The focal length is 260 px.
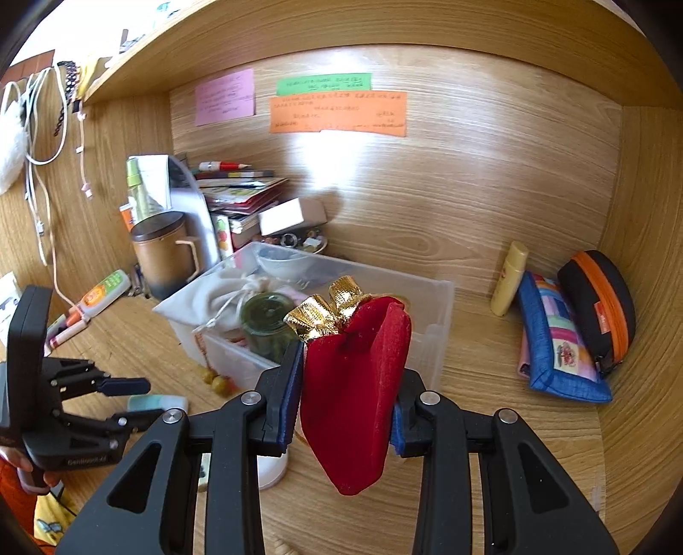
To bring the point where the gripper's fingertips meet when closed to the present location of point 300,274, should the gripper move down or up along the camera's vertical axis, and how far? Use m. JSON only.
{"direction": "up", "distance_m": 0.049}

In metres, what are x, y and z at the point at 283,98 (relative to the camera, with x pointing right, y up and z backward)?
(-0.081, 0.280, -0.321)

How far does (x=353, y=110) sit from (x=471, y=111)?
0.157 m

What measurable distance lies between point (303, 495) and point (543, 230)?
410 mm

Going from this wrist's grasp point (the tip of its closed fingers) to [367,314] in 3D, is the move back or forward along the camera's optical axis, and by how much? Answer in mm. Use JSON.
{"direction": "back", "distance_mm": 21}

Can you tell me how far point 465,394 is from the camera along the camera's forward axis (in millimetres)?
227

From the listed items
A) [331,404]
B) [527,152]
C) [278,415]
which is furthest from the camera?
[527,152]

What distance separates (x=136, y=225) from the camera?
0.313 metres

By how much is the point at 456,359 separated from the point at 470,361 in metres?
0.017

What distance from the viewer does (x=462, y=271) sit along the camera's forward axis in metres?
0.362

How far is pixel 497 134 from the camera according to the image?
0.812 feet

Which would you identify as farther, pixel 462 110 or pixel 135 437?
pixel 462 110

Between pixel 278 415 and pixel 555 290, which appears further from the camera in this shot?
pixel 555 290

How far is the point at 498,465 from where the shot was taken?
50 mm

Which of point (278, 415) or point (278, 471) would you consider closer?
point (278, 415)

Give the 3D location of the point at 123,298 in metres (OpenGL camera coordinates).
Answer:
(-0.369, -0.025, -0.345)

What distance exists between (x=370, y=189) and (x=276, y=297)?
0.791 ft

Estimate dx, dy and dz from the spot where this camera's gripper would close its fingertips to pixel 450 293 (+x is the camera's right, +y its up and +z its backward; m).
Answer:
(0.108, 0.027, -0.110)

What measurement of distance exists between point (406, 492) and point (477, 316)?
0.823 feet

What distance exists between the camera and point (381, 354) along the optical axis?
0.087m

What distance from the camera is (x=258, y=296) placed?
0.185 meters

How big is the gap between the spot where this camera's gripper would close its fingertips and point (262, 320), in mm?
66

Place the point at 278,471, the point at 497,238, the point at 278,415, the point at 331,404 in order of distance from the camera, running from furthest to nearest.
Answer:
the point at 497,238 > the point at 278,471 > the point at 331,404 > the point at 278,415

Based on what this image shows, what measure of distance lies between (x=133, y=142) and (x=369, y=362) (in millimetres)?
556

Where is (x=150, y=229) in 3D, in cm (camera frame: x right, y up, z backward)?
(-25.6, 7.4, -29.1)

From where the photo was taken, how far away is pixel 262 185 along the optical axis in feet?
1.127

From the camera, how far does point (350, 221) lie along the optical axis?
1.289 ft
